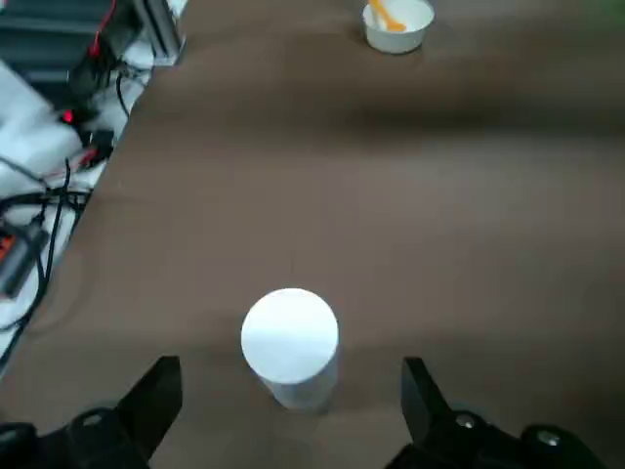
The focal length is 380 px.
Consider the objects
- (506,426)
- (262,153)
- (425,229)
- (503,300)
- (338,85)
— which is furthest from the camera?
(338,85)

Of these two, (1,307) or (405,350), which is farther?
(1,307)

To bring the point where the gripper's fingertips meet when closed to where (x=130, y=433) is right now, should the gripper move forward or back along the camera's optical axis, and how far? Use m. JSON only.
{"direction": "back", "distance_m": 0.055}

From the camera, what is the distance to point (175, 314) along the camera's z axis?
42.8 centimetres

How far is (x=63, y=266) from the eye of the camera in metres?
0.467

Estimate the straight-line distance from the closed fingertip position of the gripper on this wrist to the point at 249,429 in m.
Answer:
0.251

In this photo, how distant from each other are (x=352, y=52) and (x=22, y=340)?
25.27 inches

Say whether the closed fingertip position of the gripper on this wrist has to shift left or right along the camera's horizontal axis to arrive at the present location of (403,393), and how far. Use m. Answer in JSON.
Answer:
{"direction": "right", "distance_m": 0.041}

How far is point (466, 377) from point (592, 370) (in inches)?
4.94

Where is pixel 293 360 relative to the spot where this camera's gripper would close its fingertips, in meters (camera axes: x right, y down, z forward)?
(-0.004, 0.019, 0.064)

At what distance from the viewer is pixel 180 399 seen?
140mm

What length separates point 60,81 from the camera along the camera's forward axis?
58.0 cm

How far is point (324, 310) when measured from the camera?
0.773 ft

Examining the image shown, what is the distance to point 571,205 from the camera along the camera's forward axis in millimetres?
478

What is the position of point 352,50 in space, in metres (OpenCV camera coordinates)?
(0.067, -0.337, 0.670)

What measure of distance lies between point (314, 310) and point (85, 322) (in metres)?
0.327

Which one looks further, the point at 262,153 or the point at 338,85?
the point at 338,85

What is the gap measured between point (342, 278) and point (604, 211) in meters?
0.342

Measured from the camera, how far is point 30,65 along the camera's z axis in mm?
599

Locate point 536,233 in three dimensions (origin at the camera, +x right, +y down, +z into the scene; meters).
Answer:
(0.272, -0.008, 0.460)

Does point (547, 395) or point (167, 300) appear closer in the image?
point (547, 395)

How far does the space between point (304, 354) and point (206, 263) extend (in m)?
0.272

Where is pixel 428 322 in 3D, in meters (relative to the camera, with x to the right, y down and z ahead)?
(0.123, 0.090, 0.408)

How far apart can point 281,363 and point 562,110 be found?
1.935ft

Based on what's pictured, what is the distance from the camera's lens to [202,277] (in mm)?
451

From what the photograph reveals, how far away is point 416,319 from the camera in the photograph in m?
0.411

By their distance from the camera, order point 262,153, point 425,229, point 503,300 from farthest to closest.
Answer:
point 262,153
point 425,229
point 503,300
